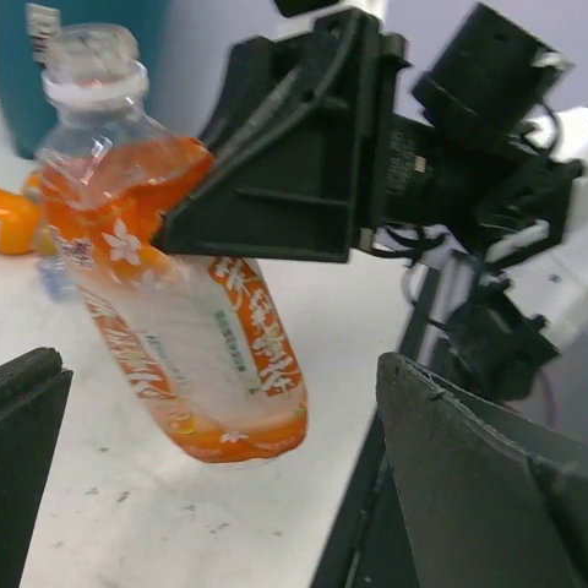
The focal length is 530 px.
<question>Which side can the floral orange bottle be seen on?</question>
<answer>Left</answer>
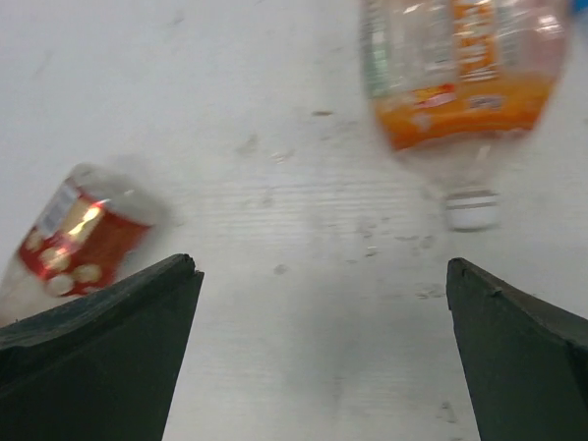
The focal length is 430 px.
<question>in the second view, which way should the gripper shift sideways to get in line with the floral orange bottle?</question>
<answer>Right</answer>
